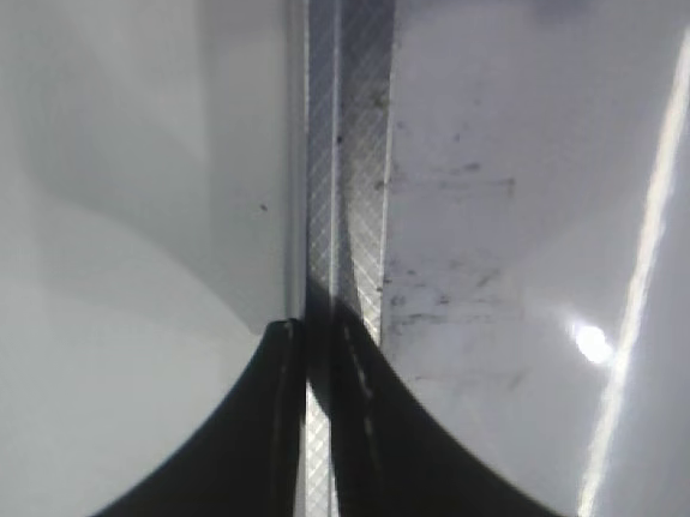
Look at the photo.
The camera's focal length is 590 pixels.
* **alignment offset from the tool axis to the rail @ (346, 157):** Right: 5 mm and up: 46 mm.
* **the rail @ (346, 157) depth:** 108 mm.
